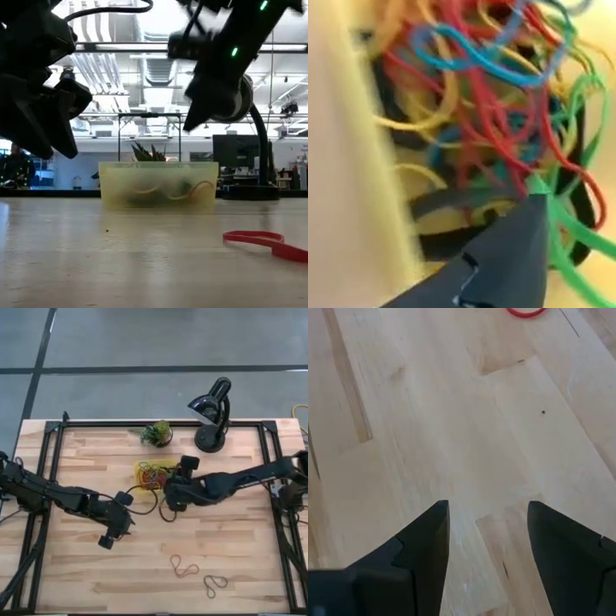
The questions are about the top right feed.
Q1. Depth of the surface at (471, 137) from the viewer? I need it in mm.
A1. I'd say 193 mm.

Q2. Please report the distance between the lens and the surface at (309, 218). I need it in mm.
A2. 200 mm.

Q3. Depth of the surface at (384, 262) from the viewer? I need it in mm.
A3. I'd say 206 mm.

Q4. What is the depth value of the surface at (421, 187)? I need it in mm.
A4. 200 mm or so.

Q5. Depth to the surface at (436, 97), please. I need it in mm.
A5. Roughly 200 mm from the viewpoint.

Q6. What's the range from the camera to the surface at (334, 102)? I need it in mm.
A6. The camera is 212 mm from the surface at (334, 102).

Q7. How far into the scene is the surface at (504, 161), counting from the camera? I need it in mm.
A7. It's about 196 mm away.

